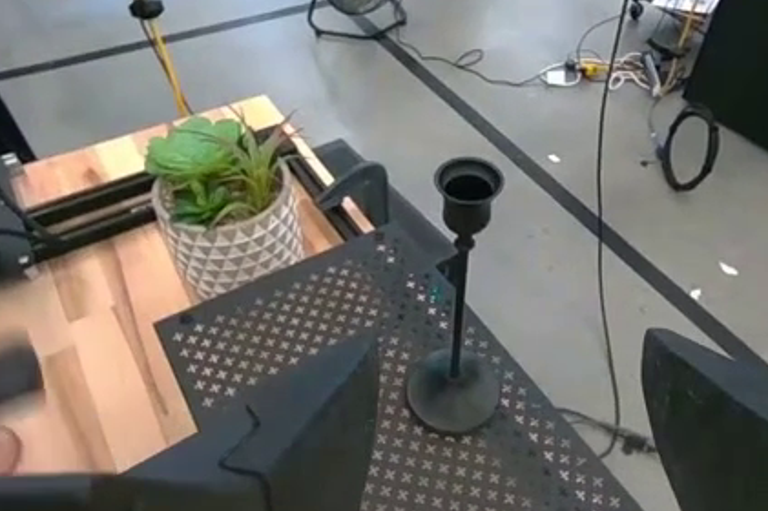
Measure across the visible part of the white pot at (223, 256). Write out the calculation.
Physical size: about 12.4 cm
Opposite edges: (166, 242), (298, 222)
Size in pixels = sqrt((298 - 166)^2 + (242 - 222)^2) = 134 px
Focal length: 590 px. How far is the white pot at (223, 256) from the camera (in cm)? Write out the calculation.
Distance = focal length * physical size / size in pixels = 590 * 12.4 / 134 = 54.6 cm
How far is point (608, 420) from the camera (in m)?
1.544
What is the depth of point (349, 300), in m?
0.483
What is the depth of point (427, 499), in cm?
38.4
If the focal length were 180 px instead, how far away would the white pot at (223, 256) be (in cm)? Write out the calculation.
Distance = focal length * physical size / size in pixels = 180 * 12.4 / 134 = 16.7 cm
